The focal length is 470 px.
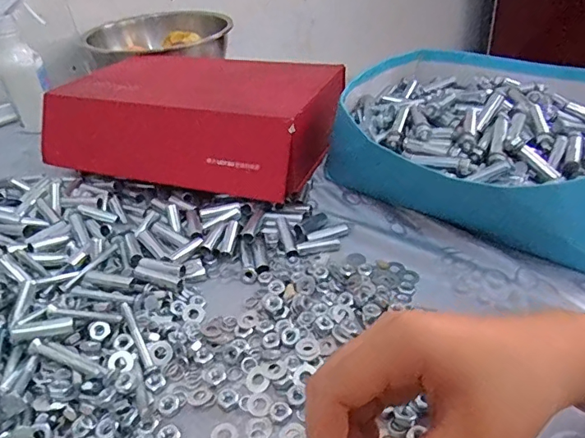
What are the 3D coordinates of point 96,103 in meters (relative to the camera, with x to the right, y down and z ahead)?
(-0.206, -0.122, 0.500)

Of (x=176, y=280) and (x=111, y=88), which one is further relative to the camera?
(x=111, y=88)

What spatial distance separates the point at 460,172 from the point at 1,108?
63.7 centimetres

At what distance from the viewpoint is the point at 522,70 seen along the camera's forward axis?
0.55 m

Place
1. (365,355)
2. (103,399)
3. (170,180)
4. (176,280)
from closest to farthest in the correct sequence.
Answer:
(365,355) < (103,399) < (176,280) < (170,180)

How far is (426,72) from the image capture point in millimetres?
585

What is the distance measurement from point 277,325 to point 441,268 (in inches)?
5.65

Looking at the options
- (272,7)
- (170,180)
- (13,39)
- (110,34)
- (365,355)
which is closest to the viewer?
(365,355)

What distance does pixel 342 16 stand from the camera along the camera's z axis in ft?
4.43

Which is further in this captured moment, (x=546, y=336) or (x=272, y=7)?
(x=272, y=7)

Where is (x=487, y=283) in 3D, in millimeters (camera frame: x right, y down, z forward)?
(151, 50, 368)

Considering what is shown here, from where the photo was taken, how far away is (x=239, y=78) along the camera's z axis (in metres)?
0.55

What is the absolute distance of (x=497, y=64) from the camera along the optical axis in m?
0.56

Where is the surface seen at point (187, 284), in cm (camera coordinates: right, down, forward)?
(-8.6, 5.4, 39.0)

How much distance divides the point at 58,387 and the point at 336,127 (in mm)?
315

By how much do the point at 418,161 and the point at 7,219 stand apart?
0.39m

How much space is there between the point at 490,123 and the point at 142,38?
603 mm

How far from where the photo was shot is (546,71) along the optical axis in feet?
1.74

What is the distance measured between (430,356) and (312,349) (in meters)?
0.15

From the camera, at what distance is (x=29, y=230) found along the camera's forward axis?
457mm

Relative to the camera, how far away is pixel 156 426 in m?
0.29

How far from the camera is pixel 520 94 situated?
481 millimetres
